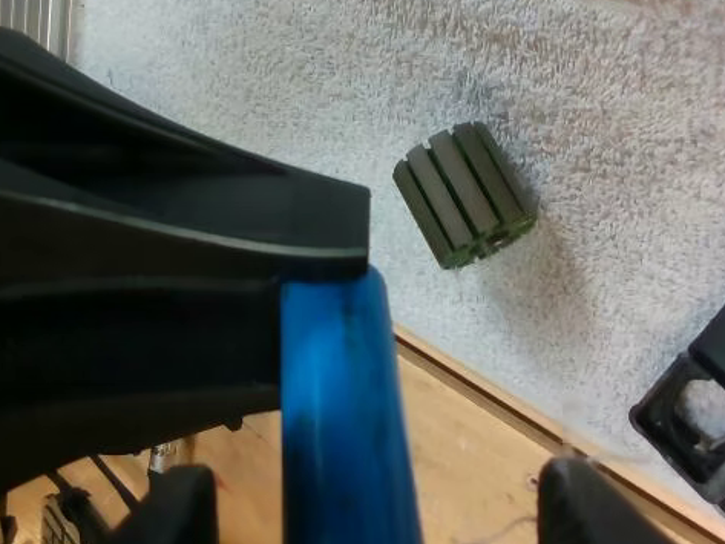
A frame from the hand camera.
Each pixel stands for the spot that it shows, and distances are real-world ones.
The spot at pixel (538, 268) and the spot at pixel (74, 89) are 9 inches apart.
Looking through the camera, the spot at pixel (253, 305) is about 7 inches away.
Straight-line distance, the spot at pixel (261, 28) to the spot at pixel (690, 442): 11 inches.
Seen from the camera, the spot at pixel (587, 360) lies at a depth of 14 inches.
The spot at pixel (74, 89) appears at a camera distance of 6 inches.
Between the spot at pixel (261, 28) and the spot at pixel (690, 442), the lens is nearest to the spot at pixel (690, 442).
The camera is separated from the spot at pixel (586, 34) by 13 inches.
The straight-line distance between the spot at pixel (586, 34) and the spot at pixel (253, 305) is 8 inches.
